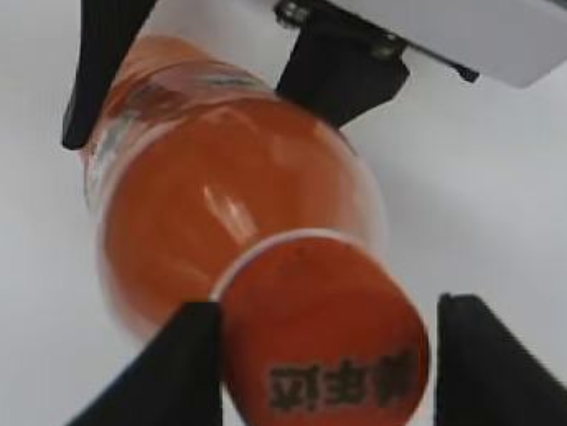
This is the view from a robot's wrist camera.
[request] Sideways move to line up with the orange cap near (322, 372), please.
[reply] 0.2 cm to the left
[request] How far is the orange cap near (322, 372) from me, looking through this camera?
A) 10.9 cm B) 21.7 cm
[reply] A) 10.9 cm
